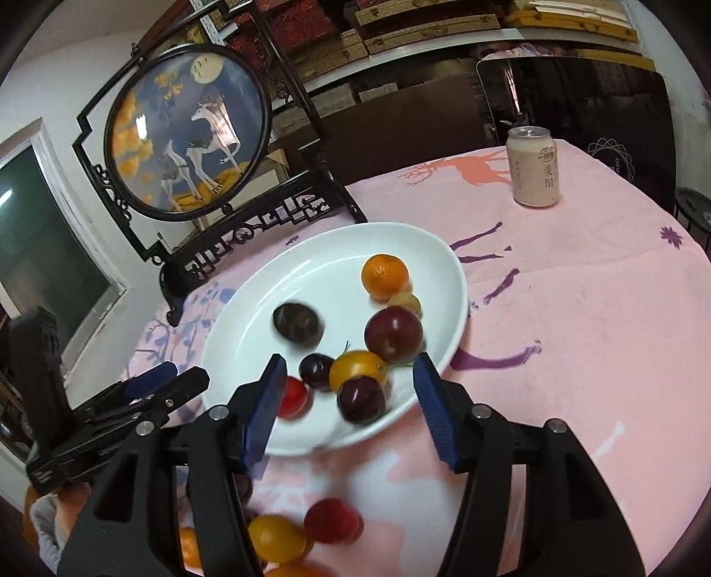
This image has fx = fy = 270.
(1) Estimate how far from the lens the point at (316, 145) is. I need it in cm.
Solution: 38.3 centimetres
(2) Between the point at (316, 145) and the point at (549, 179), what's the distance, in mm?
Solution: 334 millimetres
